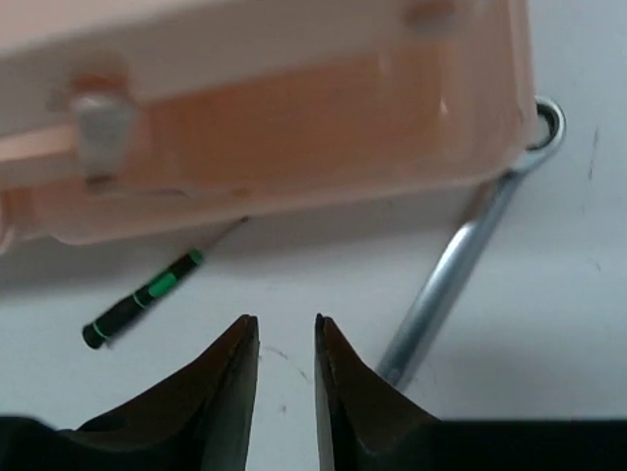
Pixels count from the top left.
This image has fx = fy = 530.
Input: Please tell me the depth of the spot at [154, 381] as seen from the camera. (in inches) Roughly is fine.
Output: 14 in
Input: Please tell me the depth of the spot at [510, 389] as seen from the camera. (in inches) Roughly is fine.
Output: 11 in
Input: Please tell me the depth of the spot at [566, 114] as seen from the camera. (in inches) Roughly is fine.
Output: 11 in
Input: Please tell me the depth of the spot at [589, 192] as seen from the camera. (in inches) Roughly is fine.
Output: 11 in
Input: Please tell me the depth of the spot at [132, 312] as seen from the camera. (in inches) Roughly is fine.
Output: 13 in
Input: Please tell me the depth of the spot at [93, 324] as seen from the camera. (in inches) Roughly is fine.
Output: 13 in
